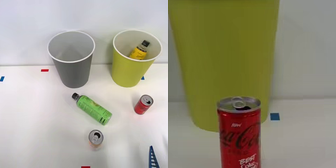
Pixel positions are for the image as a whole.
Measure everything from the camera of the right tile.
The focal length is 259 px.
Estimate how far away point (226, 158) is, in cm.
31.5
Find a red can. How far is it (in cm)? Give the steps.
Location: (240, 140)
Edge pixels: (219, 141), (259, 141)
Size in the image = 259 - 219 = 40 px
Real size ≈ 4.9 cm
Distance = focal length × real size / size in the image = 259 × 4.9 / 40 = 31.7 cm
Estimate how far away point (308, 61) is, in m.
0.599
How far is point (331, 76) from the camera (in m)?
0.614
